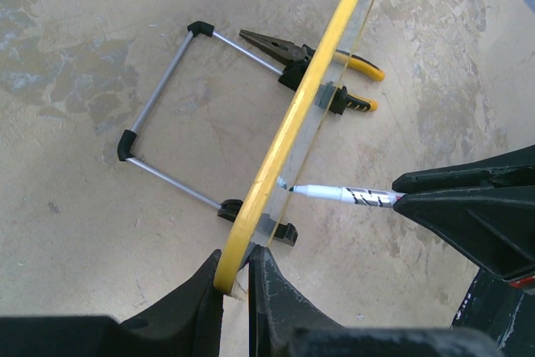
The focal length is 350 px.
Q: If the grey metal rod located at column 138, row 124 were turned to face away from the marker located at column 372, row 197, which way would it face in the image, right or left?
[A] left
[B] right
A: A
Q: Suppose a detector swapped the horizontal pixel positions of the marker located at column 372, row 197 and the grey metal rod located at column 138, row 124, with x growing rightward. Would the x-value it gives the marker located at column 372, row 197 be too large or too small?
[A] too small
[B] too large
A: A
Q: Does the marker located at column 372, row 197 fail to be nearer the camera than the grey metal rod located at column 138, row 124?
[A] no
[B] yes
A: A
